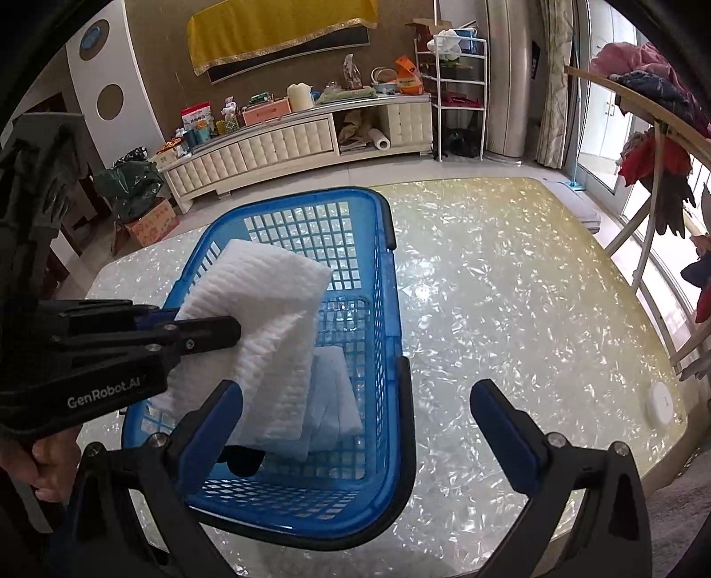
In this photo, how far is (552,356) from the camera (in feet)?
0.79

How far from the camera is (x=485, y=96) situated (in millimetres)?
1110

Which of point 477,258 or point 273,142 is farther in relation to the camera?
point 273,142

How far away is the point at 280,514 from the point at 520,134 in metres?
1.98

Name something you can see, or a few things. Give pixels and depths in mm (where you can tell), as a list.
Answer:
- white round puck (662, 400)
- glossy table (510, 311): 283 mm
- pale folded cloth (333, 391): 199 mm
- basket (391, 444): 103 mm

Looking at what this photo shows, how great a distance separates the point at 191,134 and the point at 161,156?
0.22 m

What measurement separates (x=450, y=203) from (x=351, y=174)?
1.16 metres

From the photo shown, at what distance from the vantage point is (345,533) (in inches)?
3.20

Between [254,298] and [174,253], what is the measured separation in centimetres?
46.7

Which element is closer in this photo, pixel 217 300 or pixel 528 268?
pixel 217 300

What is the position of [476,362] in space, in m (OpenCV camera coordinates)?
(0.119, 0.060, 0.252)

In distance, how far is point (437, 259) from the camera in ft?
1.13

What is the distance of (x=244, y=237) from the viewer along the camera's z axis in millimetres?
254

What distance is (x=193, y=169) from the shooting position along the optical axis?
4.252 ft

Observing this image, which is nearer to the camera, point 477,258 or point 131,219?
point 477,258

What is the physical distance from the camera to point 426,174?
135.0 centimetres

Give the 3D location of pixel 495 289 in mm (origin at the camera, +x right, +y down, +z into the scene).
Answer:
(168, -16, 304)

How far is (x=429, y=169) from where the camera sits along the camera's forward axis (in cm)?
137.8
